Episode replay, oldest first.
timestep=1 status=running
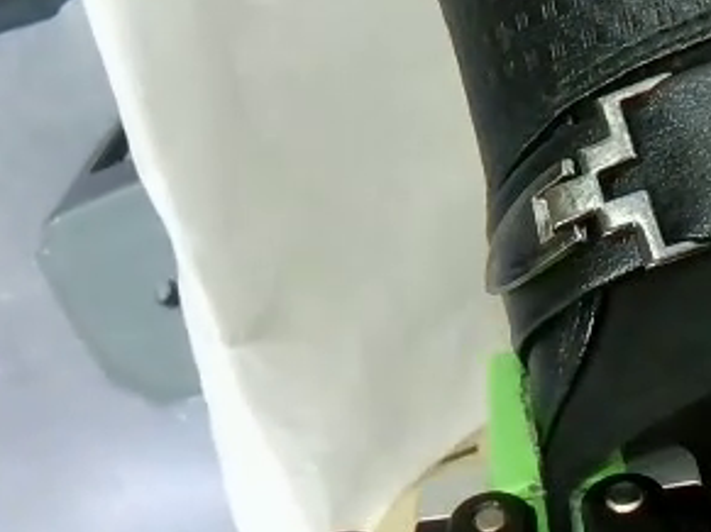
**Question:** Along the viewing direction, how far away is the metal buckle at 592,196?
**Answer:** 4.4 in

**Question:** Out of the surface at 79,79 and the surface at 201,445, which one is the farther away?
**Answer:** The surface at 201,445

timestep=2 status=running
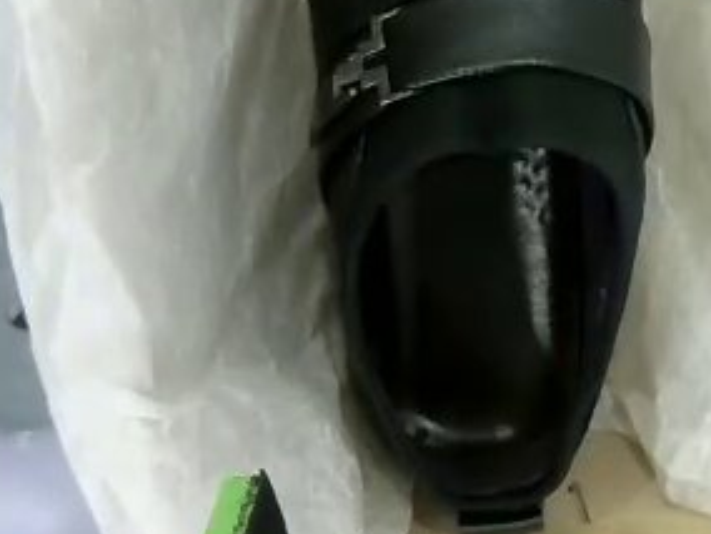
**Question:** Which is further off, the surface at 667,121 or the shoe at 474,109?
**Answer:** The surface at 667,121

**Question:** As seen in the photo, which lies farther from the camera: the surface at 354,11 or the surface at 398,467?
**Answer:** The surface at 398,467

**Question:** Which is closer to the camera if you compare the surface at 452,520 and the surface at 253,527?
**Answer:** The surface at 253,527

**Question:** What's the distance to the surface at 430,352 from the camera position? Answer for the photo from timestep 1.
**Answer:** 11.7 in

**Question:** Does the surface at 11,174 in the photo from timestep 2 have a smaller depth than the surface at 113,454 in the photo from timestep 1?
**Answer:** Yes

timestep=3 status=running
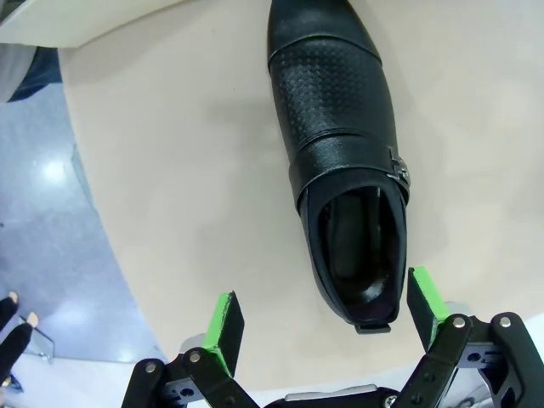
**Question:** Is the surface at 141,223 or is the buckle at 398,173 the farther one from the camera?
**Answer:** The surface at 141,223

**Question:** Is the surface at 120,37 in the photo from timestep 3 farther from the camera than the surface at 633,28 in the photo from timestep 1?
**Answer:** Yes

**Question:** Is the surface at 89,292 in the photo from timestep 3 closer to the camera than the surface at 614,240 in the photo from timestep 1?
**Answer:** No

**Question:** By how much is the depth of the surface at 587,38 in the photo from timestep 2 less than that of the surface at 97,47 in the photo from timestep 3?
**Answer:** 1.8 in

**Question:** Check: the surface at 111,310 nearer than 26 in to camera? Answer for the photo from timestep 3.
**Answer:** No

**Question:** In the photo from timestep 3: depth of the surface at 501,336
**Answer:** 3.0 in

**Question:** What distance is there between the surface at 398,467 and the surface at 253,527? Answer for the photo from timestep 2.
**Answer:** 4.5 in

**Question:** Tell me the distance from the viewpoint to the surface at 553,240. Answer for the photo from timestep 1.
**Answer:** 4.6 in

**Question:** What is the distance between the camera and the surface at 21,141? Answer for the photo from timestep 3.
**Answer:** 46.0 in

